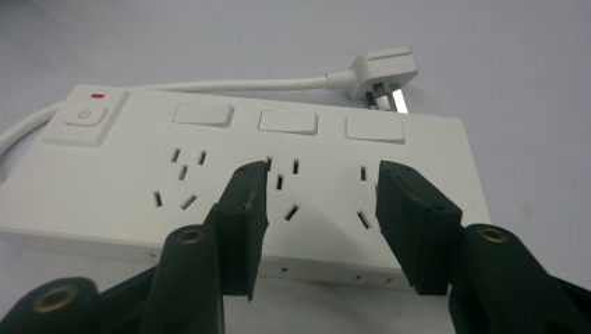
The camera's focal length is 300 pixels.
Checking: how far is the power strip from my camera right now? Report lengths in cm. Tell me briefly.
In camera coordinates, the power strip has a depth of 13.4 cm.

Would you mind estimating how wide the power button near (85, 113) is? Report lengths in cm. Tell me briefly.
Edge to edge, the power button near (85, 113) spans 1.9 cm.

